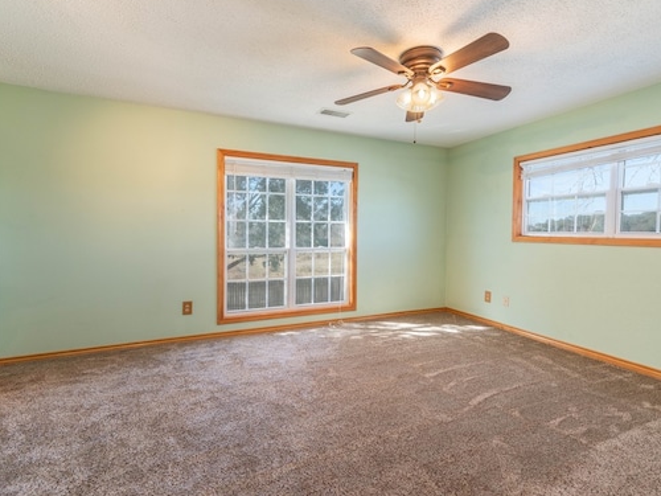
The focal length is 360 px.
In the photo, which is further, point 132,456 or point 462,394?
point 462,394

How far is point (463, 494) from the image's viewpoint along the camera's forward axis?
159 cm

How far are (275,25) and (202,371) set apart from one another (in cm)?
256

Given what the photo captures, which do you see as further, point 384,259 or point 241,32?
point 384,259

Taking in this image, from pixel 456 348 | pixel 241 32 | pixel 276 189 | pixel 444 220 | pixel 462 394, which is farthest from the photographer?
pixel 444 220

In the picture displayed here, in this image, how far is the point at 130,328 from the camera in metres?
3.47

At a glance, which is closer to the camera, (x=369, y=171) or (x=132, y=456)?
(x=132, y=456)

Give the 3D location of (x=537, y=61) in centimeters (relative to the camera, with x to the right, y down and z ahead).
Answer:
(145, -131, 246)

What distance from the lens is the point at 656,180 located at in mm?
2951

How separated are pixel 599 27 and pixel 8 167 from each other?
444 centimetres

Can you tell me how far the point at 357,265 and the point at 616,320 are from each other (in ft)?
8.67

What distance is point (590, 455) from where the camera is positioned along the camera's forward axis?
6.09ft

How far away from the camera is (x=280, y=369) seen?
2.96 m

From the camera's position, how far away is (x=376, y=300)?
15.5ft

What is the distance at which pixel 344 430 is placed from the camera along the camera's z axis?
2.07m

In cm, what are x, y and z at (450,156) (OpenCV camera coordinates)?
(171, -131, 505)

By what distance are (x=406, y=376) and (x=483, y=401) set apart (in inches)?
23.4

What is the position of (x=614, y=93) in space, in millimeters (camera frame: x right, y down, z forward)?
(2460, -1344, 3040)

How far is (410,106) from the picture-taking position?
236cm

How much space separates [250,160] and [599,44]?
3133 millimetres

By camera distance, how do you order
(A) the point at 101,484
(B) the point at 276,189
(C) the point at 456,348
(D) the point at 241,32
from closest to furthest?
1. (A) the point at 101,484
2. (D) the point at 241,32
3. (C) the point at 456,348
4. (B) the point at 276,189

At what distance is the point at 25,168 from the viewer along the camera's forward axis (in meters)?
3.06

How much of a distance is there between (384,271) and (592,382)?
8.19ft
